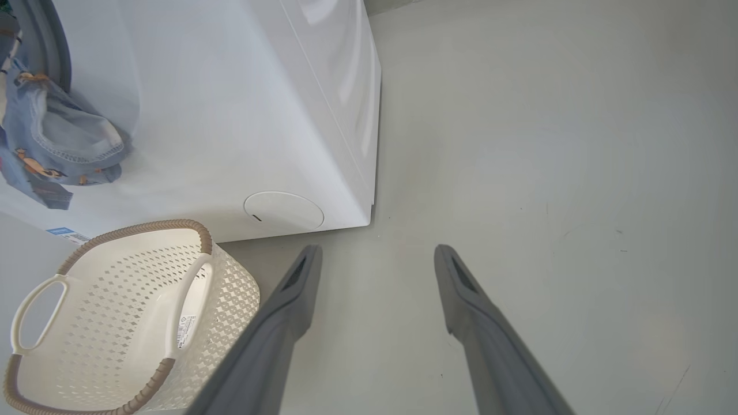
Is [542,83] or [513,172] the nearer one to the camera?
[513,172]

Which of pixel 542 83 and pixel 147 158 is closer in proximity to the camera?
pixel 147 158

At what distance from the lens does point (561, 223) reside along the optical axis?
1.112 feet

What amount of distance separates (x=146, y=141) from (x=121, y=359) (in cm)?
37.4

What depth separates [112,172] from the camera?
0.914ft

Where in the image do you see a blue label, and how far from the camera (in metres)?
(66,233), 0.457 metres

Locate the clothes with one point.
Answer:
(52, 139)

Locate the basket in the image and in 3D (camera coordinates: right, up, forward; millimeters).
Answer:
(115, 311), at (-397, -168, 424)

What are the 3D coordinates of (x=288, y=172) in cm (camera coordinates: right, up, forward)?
(-8.8, 3.4, 30.7)

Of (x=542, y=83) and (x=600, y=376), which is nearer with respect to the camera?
(x=600, y=376)

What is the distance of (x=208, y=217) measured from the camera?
0.401 m

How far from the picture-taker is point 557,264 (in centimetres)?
31.7

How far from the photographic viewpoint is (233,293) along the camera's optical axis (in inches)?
13.46

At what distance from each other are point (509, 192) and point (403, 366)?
257 mm

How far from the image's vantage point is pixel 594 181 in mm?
353

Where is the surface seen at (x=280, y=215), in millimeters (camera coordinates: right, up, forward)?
(-122, -15, 389)

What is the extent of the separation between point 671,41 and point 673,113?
0.569ft

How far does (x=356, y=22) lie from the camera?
0.437 meters

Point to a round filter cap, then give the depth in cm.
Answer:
(283, 210), 37.7 cm

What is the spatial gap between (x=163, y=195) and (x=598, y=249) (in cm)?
52.4

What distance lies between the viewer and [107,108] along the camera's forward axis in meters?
0.261

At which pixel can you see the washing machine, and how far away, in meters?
(230, 115), 0.243 meters
